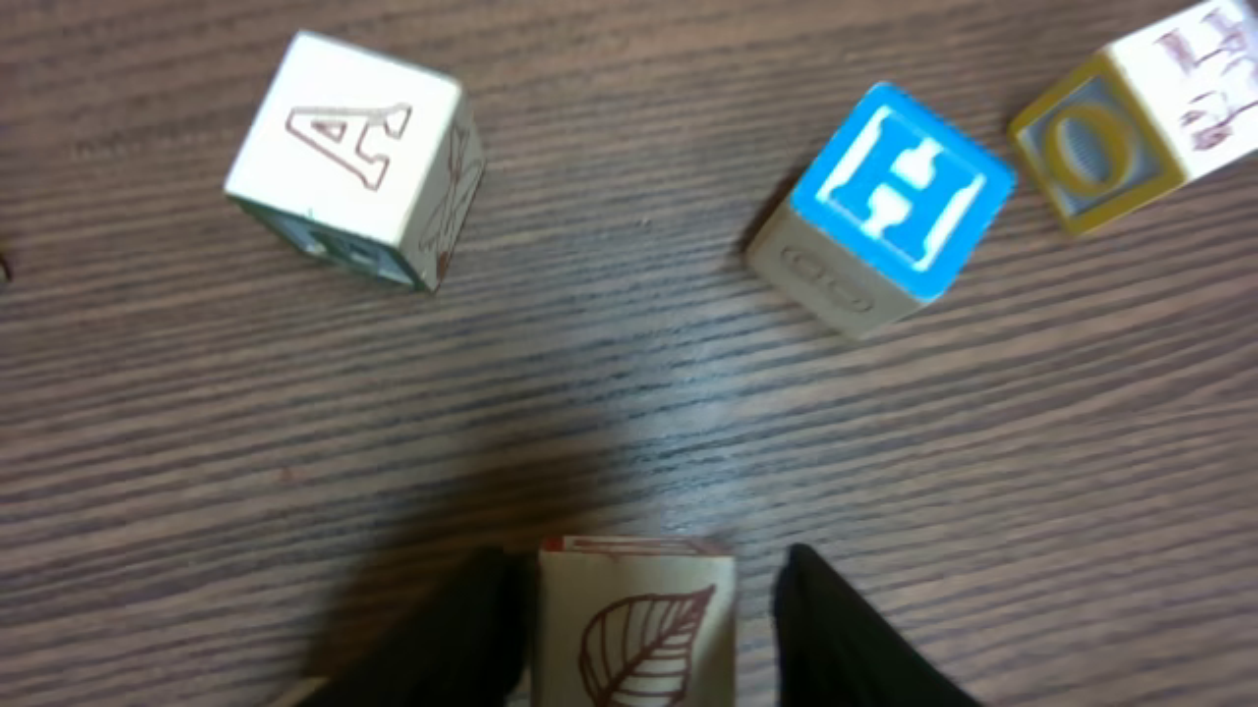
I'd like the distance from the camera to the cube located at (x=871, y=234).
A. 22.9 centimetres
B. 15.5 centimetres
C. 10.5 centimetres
C.
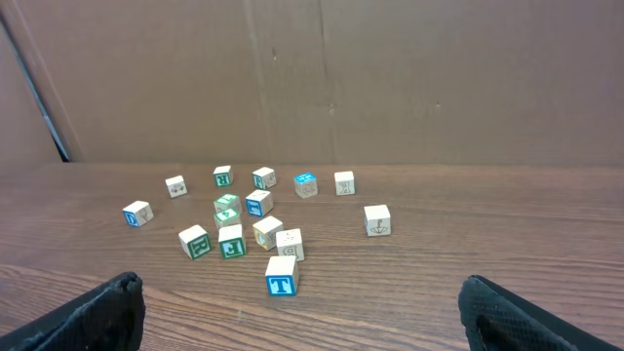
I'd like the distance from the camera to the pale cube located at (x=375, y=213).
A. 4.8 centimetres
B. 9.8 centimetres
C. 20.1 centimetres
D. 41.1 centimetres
D.
